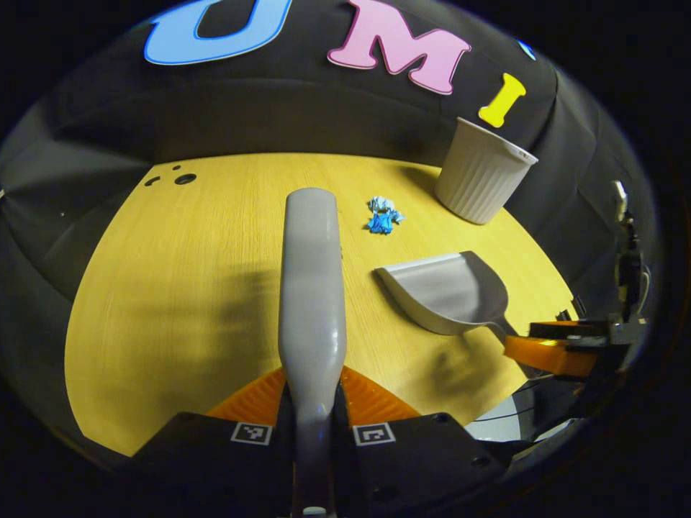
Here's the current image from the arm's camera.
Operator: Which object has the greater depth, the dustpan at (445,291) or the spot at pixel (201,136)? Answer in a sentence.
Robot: Checking the dustpan at (445,291) against the spot at pixel (201,136), the farther from the camera turns out to be the spot at pixel (201,136).
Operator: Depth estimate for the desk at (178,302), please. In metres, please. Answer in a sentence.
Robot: Along the camera's viewing axis, the desk at (178,302) is 0.243 m out.
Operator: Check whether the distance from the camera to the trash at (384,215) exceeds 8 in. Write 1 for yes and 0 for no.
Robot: 1
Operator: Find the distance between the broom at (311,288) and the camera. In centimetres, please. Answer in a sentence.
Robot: The broom at (311,288) appears at a camera distance of 11.7 cm.
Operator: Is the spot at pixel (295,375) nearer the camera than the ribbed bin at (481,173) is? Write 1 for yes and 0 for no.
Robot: 1
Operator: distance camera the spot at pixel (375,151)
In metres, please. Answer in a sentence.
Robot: The z-distance from the camera to the spot at pixel (375,151) is 0.628 m.
